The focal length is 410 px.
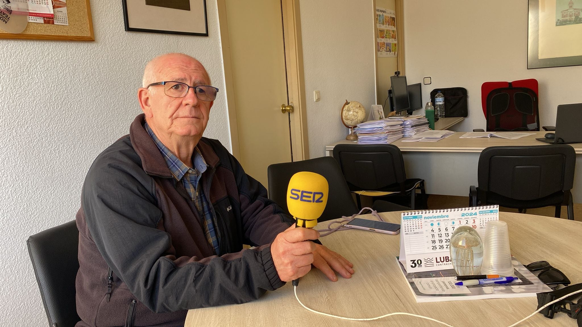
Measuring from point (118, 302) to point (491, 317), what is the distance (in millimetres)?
960

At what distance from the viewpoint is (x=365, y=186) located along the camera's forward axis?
120 inches

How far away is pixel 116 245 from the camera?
1.01 m

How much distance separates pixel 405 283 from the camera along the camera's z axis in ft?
3.49

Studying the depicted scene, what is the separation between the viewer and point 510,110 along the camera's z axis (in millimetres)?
4535

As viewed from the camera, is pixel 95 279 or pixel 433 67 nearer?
pixel 95 279

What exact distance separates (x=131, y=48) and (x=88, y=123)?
0.43 meters

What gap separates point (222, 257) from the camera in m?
1.05

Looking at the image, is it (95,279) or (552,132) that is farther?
(552,132)

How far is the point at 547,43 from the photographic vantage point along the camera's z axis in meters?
5.01

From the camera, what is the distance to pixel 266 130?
306 centimetres

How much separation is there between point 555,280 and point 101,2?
78.2 inches

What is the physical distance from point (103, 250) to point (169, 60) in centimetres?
62

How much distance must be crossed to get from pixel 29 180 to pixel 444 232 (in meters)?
1.53

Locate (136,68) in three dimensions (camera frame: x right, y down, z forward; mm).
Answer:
(-754, -466, 1984)

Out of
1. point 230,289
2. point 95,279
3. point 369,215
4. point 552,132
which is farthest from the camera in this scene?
point 552,132

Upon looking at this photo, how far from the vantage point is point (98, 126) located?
1831 millimetres

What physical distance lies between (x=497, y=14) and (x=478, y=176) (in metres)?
3.64

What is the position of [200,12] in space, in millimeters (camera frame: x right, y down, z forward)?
(-517, -864, 2328)

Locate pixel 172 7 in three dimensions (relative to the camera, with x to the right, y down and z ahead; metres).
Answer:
(-0.63, -0.83, 2.15)

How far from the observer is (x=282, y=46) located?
10.6ft

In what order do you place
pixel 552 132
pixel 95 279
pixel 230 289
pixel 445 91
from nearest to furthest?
pixel 230 289, pixel 95 279, pixel 552 132, pixel 445 91

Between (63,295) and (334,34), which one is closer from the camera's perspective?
(63,295)
